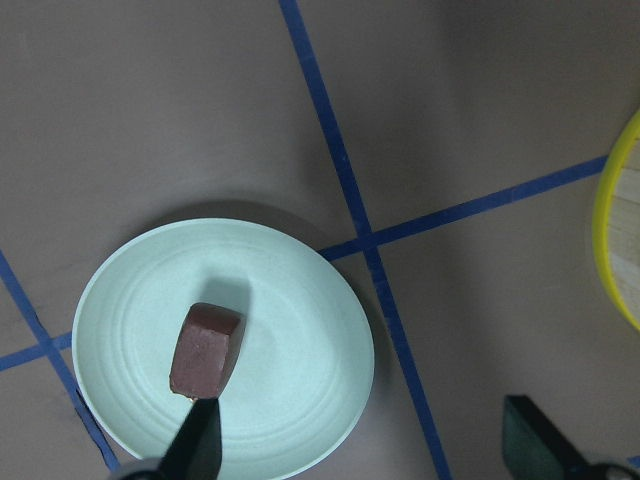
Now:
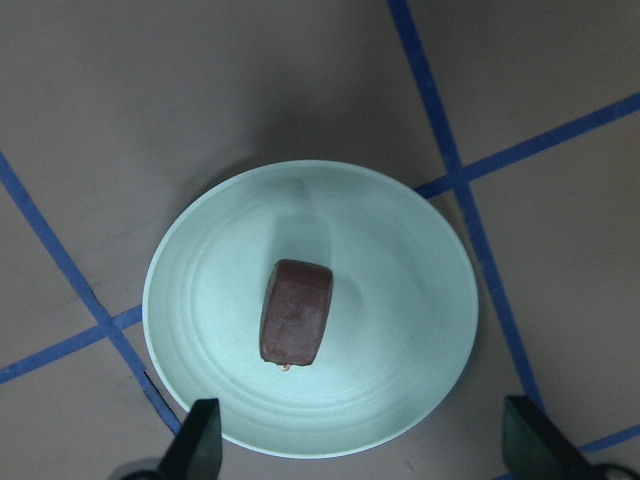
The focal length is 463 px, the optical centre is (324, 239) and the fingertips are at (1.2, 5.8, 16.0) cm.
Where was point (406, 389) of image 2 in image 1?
[313, 430]
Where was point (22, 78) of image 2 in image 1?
out of view
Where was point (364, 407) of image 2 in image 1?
[274, 443]
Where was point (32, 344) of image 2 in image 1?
out of view
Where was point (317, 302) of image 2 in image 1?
[221, 344]
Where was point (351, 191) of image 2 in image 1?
[268, 246]
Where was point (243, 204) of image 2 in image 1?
[171, 249]
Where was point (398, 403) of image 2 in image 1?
[305, 442]
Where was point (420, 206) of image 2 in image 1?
[325, 266]
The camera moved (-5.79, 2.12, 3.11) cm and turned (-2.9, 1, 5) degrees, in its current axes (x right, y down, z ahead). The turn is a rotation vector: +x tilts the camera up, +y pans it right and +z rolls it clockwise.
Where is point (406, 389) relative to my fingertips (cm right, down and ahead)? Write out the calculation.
Match in image 1: (313, 430)
Lens distortion: small
Corrected for the turn = (313, 430) rotated by (2.9, -1, -5) degrees = (321, 404)
Parallax in x = 321 - 406 = -85 px
Pixels from centre = 321 - 324 = -3 px
Depth = (focal length * move right - pixels from centre * move ahead) / parallax = (463 * (-5.79) - (-3) * 3.11) / (-85) = (-2680.77 - (-9.33)) / (-85) = -2671.44 / (-85) = 31.4 cm
Right of the camera = (x - centre x) * depth / focal length = (406 - 324) * 31.4 / 463 = 5.6 cm
Down from the camera = (y - centre y) * depth / focal length = (389 - 239) * 31.4 / 463 = 10.2 cm
From the fingertips = (right, down, depth) - fingertips = (5.6, 10.2, 31.4) - (1.2, 5.8, 16.0) = (4.4, 4.4, 15.4) cm
Between the fingers? no
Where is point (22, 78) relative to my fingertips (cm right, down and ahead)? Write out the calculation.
Match in image 1: out of view, so can't triangulate
Estimated depth ≈ 25.2 cm
Right of the camera = (x - centre x) * depth / focal length = (22 - 324) * 25.2 / 463 = -16.4 cm
Down from the camera = (y - centre y) * depth / focal length = (78 - 239) * 25.2 / 463 = -8.8 cm
From the fingertips = (right, down, depth) - fingertips = (-16.4, -8.8, 25.2) - (1.2, 5.8, 16.0) = (-17.6, -14.6, 9.2) cm
Between the fingers? no
